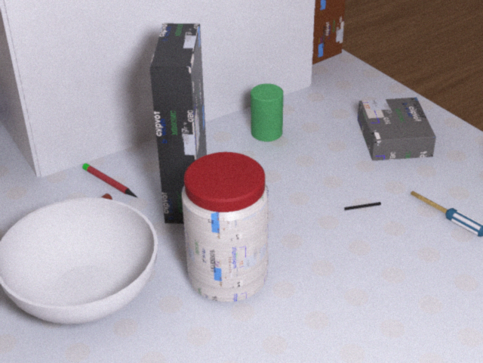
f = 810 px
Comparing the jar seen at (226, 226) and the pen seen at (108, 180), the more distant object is the pen.
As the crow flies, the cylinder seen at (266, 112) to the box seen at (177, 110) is 195 mm.
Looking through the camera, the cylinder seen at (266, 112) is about 929 mm away.
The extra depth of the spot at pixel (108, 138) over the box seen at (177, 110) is 173 mm.
